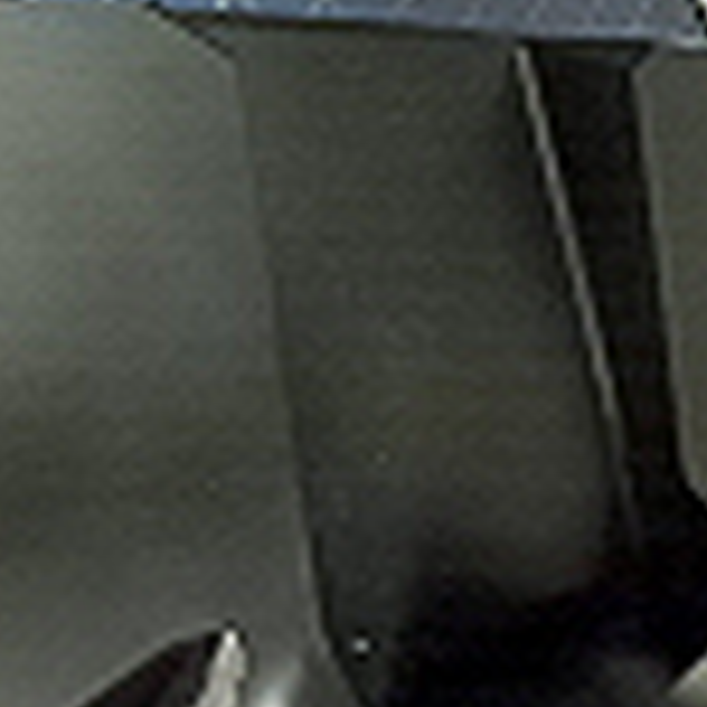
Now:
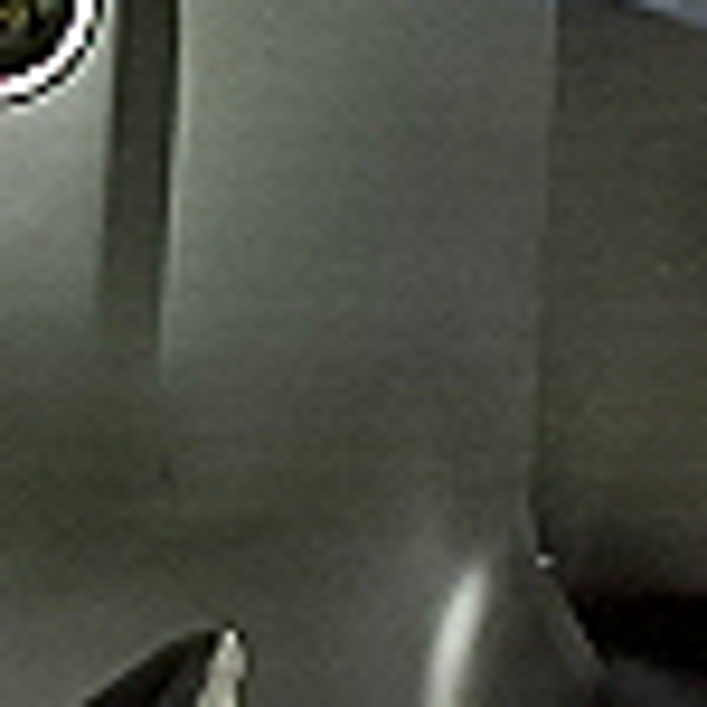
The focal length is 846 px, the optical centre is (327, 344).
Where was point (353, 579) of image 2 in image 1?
out of view
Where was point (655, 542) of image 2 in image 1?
[470, 579]
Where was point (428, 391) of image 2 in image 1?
[175, 543]
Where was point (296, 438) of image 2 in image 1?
[25, 652]
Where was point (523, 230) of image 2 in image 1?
[250, 336]
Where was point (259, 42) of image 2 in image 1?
out of view
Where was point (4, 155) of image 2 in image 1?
out of view
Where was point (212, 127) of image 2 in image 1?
out of view
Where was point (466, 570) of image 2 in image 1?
out of view
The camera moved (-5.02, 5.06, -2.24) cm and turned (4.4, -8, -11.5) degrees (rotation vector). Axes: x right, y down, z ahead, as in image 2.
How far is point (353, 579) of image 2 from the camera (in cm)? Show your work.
In image 1: out of view, so can't triangulate
Depth by eye: about 23.4 cm
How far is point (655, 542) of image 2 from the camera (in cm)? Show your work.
In image 1: (470, 579)
Lens distortion: small
Corrected for the turn = (470, 579) rotated by (-4.4, 8, 11.5) degrees = (540, 696)
Shift in y = 696 - 542 = 154 px
Pixels from centre = 696 - 344 = 352 px
Depth = (focal length * move down - pixels from centre * move ahead) / shift = (846 * 5.06 - 352 * (-2.24)) / 154 = (4280.76 - (-788.48)) / 154 = 5069.24 / 154 = 32.9 cm
